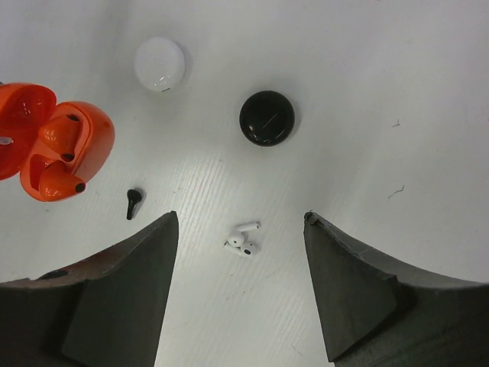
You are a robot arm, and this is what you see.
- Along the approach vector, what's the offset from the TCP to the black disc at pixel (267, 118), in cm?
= 12.5
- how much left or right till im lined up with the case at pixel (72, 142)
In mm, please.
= left: 68
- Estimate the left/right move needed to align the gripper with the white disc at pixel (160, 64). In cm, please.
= left: 7.5
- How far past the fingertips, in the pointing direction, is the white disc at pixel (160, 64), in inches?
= 7.0
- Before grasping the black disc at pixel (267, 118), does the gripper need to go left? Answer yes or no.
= no
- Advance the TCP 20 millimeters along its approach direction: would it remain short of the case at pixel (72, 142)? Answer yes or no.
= no
